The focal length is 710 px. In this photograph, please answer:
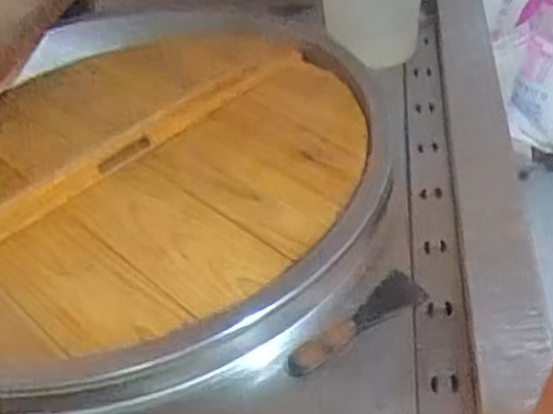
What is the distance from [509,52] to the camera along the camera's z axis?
2.011 metres

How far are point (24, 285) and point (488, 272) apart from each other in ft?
1.793

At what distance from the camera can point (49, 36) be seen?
4.564 ft

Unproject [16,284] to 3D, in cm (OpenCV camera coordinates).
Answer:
(-30.8, 9.3, 88.5)

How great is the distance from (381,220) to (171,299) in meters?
0.281

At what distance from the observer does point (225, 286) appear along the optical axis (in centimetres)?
82.8

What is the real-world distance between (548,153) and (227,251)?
60.93 inches

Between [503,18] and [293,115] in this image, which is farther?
[503,18]

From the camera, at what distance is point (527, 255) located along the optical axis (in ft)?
2.608

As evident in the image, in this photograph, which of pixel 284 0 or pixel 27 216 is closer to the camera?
pixel 27 216

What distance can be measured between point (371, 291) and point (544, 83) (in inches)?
58.31

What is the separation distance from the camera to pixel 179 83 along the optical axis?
3.879ft

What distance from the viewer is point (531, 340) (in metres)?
0.712

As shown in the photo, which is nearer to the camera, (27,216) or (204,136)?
(27,216)

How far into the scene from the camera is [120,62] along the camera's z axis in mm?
1225

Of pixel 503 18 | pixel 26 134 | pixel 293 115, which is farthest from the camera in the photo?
pixel 503 18

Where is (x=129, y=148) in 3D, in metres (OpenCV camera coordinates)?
(-0.210, -0.084, 1.059)

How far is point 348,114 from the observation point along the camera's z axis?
104.9 centimetres

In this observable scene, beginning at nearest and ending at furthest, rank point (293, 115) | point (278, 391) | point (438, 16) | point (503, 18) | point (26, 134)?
1. point (278, 391)
2. point (293, 115)
3. point (26, 134)
4. point (438, 16)
5. point (503, 18)

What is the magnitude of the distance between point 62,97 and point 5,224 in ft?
1.068

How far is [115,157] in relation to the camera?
1048mm

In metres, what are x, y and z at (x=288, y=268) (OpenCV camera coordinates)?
(0.015, 0.072, 0.822)

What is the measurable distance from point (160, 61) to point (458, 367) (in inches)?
26.70
